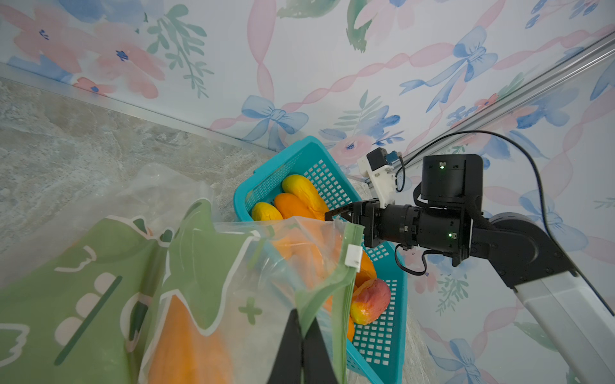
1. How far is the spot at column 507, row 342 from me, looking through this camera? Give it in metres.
I'd estimate 0.542 metres.
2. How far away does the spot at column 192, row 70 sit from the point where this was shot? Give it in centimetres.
That's 31.5 centimetres.
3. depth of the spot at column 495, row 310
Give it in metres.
Depth: 0.563 metres.
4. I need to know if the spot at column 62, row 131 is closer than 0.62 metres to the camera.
Yes
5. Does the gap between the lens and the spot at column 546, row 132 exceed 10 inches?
Yes
